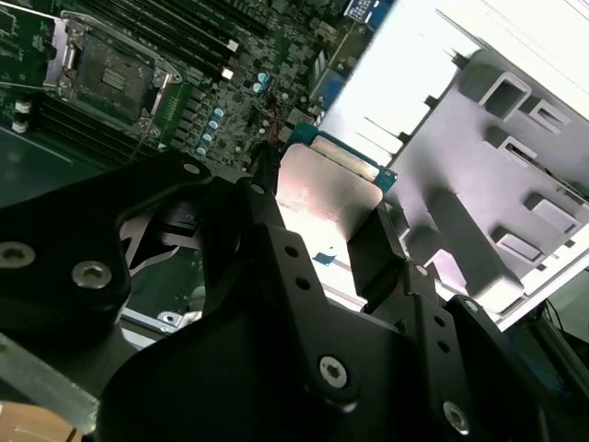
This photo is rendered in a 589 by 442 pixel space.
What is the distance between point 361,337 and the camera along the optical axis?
84mm

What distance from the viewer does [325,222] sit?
15.6 centimetres

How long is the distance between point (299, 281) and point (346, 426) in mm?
30

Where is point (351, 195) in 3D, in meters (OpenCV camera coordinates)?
(0.024, -0.009, 0.149)

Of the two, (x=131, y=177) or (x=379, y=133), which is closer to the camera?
(x=131, y=177)

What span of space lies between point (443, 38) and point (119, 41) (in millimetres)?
269

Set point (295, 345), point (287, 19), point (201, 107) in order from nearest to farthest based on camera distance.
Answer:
point (295, 345) → point (287, 19) → point (201, 107)

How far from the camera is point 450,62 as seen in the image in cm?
31.4

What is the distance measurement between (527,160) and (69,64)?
1.348 feet

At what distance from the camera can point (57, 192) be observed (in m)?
0.078

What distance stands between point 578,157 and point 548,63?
0.327ft

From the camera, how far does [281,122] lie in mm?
327

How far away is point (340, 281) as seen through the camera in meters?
0.446

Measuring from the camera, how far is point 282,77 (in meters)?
0.309

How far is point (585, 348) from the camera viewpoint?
60.51 inches

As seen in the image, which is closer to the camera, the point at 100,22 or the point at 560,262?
the point at 100,22

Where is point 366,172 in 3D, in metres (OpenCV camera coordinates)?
(0.029, -0.018, 0.145)

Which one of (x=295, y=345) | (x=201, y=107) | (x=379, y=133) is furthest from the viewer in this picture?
(x=379, y=133)

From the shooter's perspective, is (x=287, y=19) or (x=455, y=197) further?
(x=455, y=197)

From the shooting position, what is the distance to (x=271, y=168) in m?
0.134

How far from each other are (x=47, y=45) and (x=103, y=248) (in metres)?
0.324

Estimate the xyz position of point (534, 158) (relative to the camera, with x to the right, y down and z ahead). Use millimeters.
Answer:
(233, -57, 349)

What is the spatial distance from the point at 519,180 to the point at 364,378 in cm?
36.3
